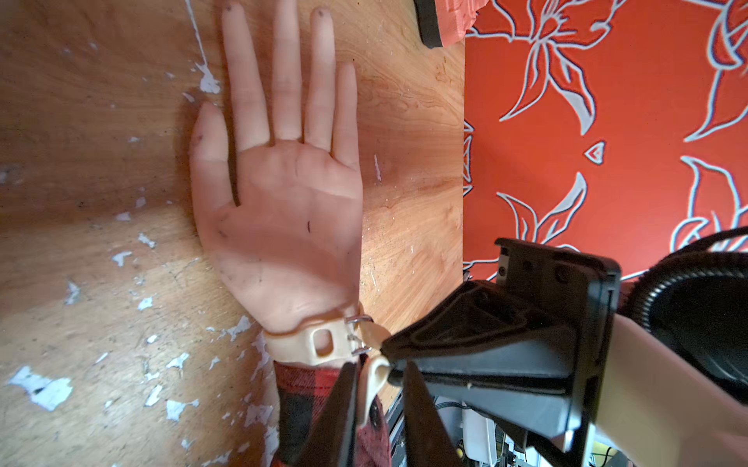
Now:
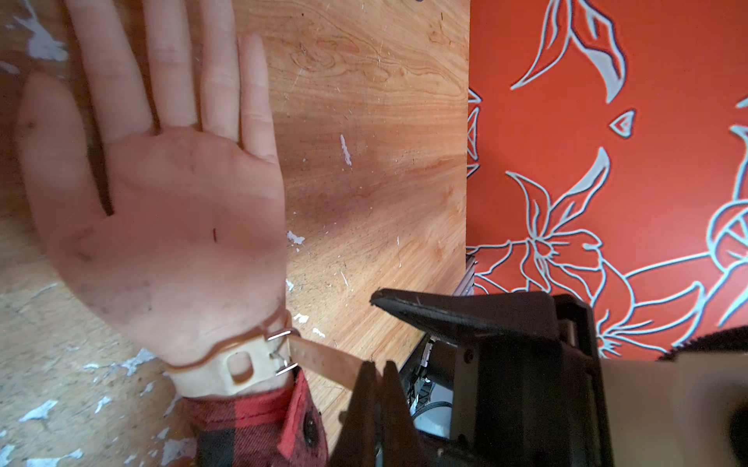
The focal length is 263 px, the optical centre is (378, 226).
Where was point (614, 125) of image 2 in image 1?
[588, 153]
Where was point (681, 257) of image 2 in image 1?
hidden
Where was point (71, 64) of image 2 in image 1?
[222, 96]
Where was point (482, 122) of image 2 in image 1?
[475, 148]
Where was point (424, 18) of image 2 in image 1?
[432, 61]
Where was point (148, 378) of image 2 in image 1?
[242, 346]
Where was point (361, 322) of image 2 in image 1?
[384, 320]
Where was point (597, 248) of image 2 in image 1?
hidden
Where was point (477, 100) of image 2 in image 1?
[470, 130]
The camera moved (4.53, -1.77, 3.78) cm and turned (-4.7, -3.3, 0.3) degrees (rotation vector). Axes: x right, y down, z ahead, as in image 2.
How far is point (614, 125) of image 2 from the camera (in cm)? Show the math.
Same point in image 1: (588, 153)
Lens distortion: small
With the camera's turn undone = (588, 153) rotated by (4.7, 3.3, -0.3) degrees = (620, 124)
Shift in x = 620 - 614 = 6 px, too small to triangulate
Depth: about 47.5 cm
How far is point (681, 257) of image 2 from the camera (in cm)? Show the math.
Same point in image 1: hidden, so can't triangulate
Depth: about 47.4 cm
